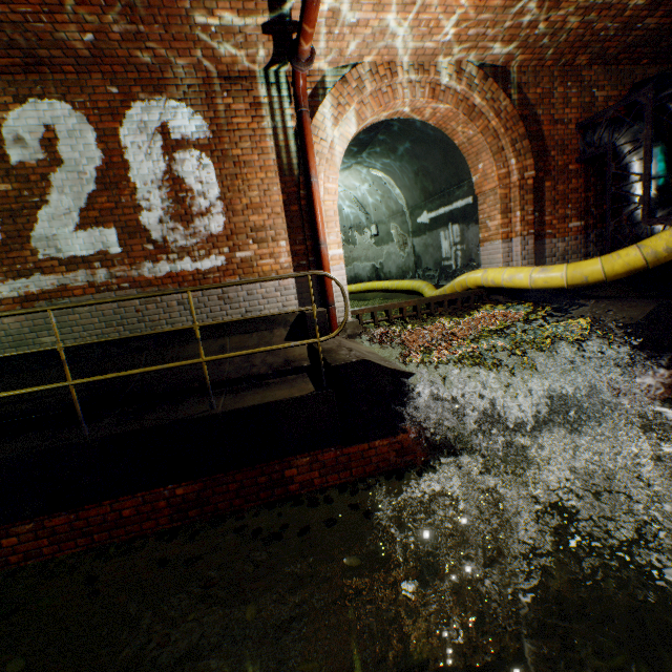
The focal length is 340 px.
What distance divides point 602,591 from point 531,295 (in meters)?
5.06

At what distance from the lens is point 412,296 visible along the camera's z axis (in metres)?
11.5

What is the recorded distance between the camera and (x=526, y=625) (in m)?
5.03

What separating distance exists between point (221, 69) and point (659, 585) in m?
10.6

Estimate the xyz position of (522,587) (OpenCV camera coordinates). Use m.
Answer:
(2.91, 3.93, 5.25)

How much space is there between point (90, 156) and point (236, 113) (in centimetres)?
222

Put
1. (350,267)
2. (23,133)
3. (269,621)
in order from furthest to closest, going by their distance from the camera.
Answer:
(350,267) > (23,133) > (269,621)

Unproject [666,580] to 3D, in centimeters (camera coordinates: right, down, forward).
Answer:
(531, 393, 540)

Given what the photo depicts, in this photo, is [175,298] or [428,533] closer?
[428,533]

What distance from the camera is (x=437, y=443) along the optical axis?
4.28 meters

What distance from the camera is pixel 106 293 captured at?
5.20m

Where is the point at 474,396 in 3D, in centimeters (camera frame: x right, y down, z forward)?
(182, 80, 444)

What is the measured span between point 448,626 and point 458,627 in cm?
16

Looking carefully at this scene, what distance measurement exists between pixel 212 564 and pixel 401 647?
118 inches

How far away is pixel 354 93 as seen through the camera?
5430 mm

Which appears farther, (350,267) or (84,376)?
(350,267)

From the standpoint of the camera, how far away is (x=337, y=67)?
5387mm

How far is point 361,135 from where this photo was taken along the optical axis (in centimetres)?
846

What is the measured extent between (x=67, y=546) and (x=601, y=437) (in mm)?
6817

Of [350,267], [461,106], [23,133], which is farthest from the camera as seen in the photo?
[350,267]

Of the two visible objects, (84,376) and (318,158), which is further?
(318,158)

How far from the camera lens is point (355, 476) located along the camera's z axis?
4098 mm

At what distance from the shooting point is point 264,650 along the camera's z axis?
419 centimetres
